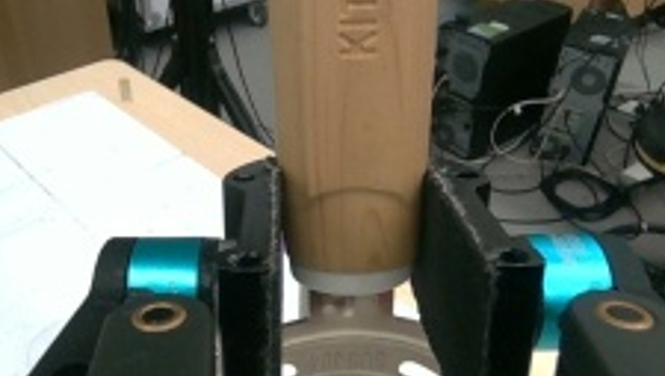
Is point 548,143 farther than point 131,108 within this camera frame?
Yes

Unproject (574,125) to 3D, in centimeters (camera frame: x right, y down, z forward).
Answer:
(62.9, -16.3, 173.3)

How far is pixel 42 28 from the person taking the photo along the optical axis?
1948 mm

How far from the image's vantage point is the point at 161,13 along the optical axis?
6.815 feet

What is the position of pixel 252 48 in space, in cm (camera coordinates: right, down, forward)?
(-31.4, -53.9, 247.9)

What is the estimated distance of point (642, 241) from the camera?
1.526 meters

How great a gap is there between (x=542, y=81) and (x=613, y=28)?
0.758ft

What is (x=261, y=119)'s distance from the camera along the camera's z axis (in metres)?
2.037

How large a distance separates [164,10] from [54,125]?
60.42 inches

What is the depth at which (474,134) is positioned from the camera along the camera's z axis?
179.8 centimetres

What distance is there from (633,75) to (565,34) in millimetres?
476

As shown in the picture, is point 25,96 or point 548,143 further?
point 548,143

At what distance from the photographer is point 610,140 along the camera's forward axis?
76.54 inches

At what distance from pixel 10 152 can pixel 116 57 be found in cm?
171.1

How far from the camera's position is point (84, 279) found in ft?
1.584

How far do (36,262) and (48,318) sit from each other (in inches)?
2.64

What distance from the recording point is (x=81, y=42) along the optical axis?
2065mm

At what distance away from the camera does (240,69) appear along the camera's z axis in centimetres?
228.7

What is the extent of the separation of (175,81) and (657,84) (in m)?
1.517

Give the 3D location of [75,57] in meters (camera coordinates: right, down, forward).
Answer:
(-0.854, -0.431, 2.067)
